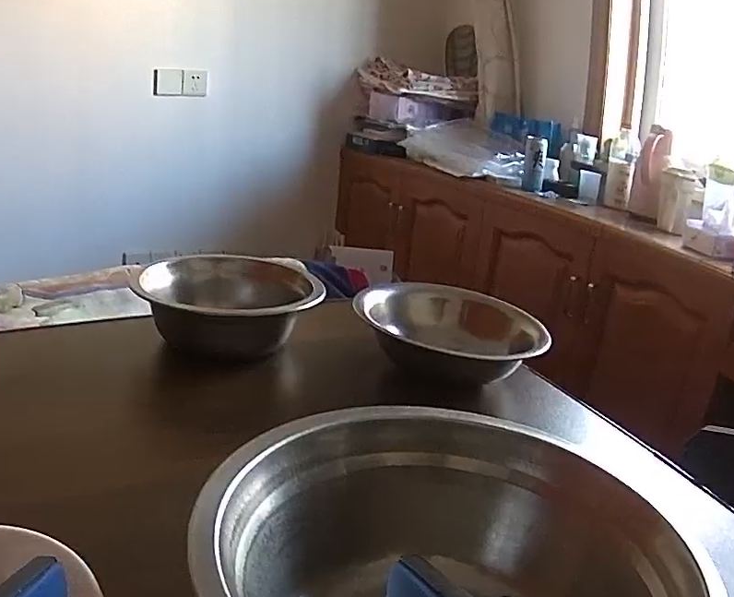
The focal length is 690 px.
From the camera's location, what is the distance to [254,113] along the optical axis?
7.285 feet

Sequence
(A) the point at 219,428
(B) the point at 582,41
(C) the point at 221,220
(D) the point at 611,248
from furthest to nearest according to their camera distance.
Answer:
(C) the point at 221,220
(B) the point at 582,41
(D) the point at 611,248
(A) the point at 219,428

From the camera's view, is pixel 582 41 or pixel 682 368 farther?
pixel 582 41

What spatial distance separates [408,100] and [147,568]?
208.0cm

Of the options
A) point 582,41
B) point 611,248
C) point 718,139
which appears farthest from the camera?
point 582,41

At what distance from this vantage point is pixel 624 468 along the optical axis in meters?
0.383

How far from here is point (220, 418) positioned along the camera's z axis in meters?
0.365

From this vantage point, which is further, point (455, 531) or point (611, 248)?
point (611, 248)

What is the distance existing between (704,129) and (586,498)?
1852mm

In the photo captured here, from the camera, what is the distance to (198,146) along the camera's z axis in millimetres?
2156

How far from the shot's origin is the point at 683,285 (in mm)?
1296

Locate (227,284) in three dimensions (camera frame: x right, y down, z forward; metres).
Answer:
(-0.102, -0.011, 0.501)

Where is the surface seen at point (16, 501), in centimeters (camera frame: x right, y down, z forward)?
(-15.2, 8.6, 26.3)

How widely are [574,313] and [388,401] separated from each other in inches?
48.62

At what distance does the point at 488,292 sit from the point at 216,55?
3.695ft

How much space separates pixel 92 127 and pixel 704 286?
1.722m

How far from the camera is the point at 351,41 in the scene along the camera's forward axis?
91.10 inches

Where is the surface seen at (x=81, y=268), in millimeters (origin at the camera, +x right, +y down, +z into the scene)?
(-900, -112, 2069)

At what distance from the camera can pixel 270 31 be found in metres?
2.158

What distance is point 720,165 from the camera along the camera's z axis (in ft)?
4.891

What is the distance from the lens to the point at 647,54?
1.861m

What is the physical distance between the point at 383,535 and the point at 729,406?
1.245m

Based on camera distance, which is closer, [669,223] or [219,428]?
[219,428]
